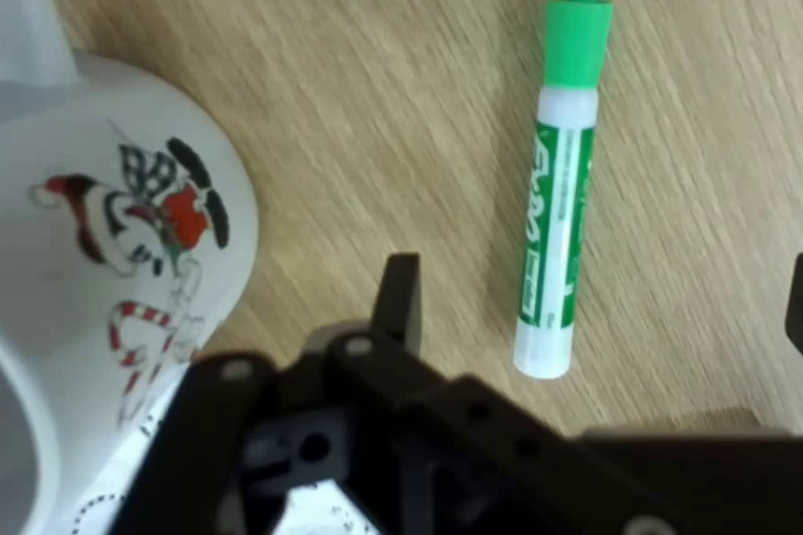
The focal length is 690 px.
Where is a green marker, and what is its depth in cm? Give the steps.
Pixel: (556, 207)
Opposite edges: (530, 175), (588, 182)
Span in the image = √((588 − 530)² + (182 − 175)²) = 58 px
True span ≈ 1.6 cm
Distance = focal length × true span ÷ span in the image = 690 × 1.6 ÷ 58 = 19.0 cm
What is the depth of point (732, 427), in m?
0.24
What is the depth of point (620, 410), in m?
0.23
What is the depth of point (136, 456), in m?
0.24
